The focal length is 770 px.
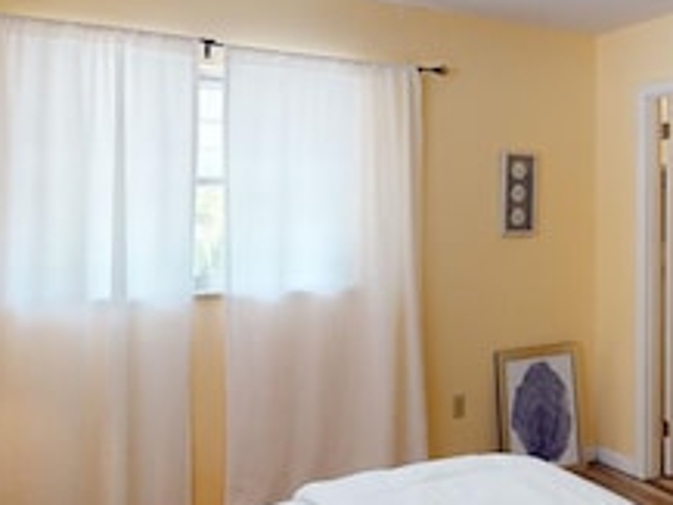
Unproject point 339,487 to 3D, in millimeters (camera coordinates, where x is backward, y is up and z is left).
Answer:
(-1930, -566, -28)

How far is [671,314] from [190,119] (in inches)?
97.9

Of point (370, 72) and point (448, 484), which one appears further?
point (370, 72)

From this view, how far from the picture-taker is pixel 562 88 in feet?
12.9

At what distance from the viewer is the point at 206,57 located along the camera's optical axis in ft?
10.5

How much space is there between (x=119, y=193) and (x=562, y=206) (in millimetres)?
2212

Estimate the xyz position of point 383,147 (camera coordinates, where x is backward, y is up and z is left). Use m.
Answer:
(-3.46, 0.48, -0.24)

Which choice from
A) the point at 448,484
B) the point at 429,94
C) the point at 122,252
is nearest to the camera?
the point at 448,484

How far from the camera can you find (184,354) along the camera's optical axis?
3185 mm

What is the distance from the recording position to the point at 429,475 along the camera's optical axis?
1920mm

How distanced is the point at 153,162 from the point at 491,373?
1902 millimetres

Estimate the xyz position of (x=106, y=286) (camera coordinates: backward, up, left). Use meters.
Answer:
(-3.08, -0.11, 0.81)

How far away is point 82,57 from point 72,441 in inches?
55.3

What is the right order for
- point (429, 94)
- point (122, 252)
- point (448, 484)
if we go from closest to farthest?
point (448, 484) < point (122, 252) < point (429, 94)

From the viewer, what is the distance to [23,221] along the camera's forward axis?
118 inches

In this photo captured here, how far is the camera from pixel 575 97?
3959 millimetres

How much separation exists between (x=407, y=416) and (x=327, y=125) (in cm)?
136

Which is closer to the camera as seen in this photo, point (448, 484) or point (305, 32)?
point (448, 484)

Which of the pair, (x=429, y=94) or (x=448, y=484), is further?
(x=429, y=94)

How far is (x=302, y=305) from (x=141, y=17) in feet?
4.34

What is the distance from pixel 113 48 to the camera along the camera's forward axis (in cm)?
303

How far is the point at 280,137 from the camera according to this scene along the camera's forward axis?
3304 millimetres

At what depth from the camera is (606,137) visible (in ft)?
13.0
